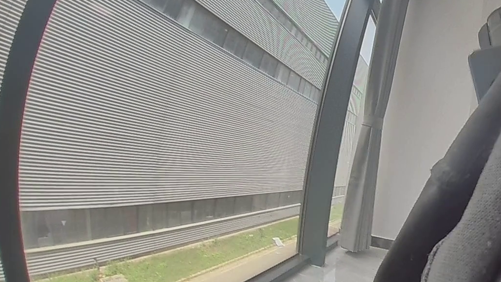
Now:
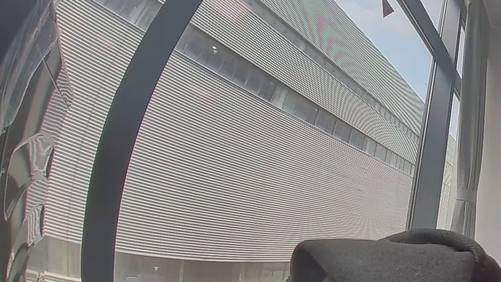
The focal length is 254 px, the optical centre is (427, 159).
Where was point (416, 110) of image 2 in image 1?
[329, 30]
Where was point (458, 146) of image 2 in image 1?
[371, 73]
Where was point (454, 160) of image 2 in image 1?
[366, 87]
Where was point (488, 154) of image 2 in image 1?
[401, 85]
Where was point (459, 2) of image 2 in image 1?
out of view
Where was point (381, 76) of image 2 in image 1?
out of view
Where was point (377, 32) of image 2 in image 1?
out of view
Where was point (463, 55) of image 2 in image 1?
out of view
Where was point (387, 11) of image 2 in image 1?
out of view
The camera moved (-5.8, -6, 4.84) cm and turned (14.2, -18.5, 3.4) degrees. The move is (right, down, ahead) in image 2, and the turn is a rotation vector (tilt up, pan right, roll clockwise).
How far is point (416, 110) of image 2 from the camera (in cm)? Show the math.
Same point in image 1: (329, 30)
Lens distortion: too large to triangulate
Depth by eye ≈ 159.6 cm
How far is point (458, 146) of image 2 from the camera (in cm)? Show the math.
Same point in image 1: (371, 73)
Lens distortion: small
With the camera's turn undone = (371, 73) rotated by (-14.2, 18.5, -3.4) degrees = (452, 141)
Disparity in x = 452 - 458 = -6 px, too small to triangulate
Depth by eye ≈ 184.7 cm
